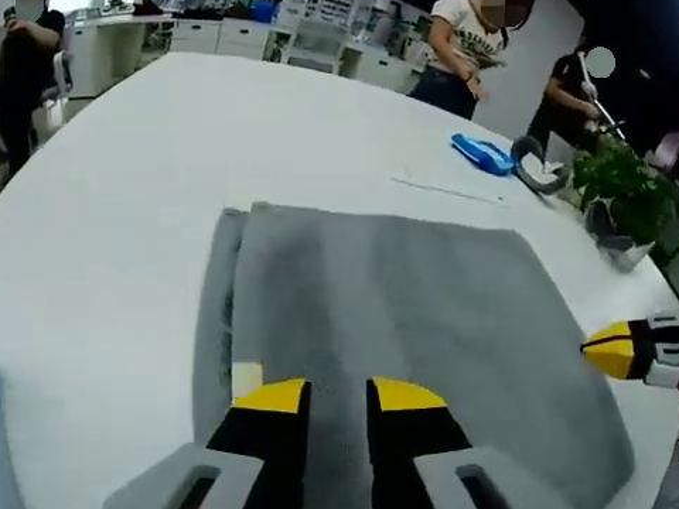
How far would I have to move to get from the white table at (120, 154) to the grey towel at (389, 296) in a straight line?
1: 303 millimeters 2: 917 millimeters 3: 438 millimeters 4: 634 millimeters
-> 1: 303 millimeters
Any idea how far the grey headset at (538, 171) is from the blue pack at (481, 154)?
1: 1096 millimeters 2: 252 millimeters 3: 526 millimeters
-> 2: 252 millimeters
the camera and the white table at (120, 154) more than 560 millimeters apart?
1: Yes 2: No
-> 2: No
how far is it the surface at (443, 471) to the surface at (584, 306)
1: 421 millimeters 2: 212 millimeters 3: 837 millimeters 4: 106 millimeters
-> 1: 421 millimeters
